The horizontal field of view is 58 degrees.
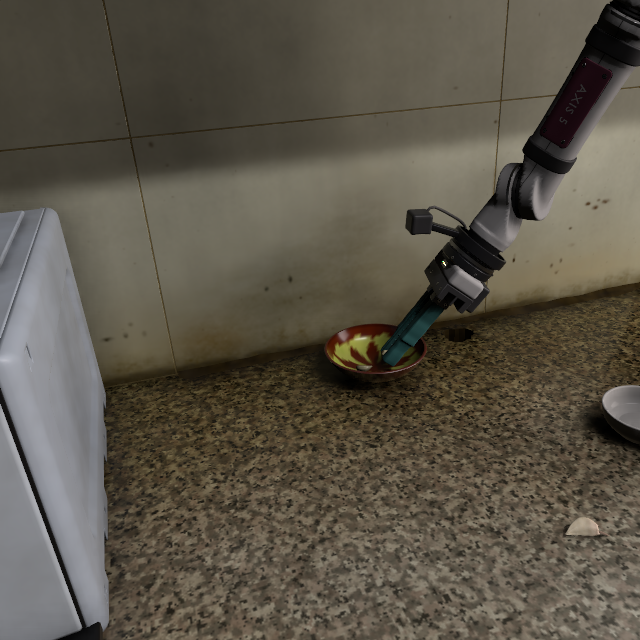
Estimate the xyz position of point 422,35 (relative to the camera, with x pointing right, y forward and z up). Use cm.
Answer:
(11.8, 67.0, 32.8)

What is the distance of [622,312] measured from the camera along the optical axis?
33.33 inches

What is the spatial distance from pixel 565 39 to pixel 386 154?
26.3 cm

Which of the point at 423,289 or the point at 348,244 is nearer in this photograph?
the point at 348,244

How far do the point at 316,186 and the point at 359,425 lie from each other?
0.957 feet

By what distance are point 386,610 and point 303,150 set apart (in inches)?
19.41

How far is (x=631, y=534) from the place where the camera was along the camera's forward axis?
48.9 centimetres

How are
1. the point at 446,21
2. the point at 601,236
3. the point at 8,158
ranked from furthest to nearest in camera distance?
the point at 601,236 → the point at 446,21 → the point at 8,158

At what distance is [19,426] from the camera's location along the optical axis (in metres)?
0.344

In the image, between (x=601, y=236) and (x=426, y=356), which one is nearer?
(x=426, y=356)

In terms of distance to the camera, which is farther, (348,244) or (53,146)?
(348,244)

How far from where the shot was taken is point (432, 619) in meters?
0.430

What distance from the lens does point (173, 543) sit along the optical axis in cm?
50.9

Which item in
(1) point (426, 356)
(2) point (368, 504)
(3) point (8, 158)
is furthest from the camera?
(1) point (426, 356)

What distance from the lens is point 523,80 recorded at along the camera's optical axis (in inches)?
28.61

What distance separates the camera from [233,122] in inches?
25.74

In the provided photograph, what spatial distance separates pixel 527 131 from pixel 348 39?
10.63 inches

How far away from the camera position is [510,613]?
430 mm

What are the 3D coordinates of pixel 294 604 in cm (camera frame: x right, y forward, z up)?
(-2.0, 44.8, -21.9)

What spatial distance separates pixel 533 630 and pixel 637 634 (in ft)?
0.233

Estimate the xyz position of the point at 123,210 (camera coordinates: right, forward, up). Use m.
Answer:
(-0.223, 0.661, 0.124)

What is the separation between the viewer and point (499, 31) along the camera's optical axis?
69.3 cm

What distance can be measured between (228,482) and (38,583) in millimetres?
210
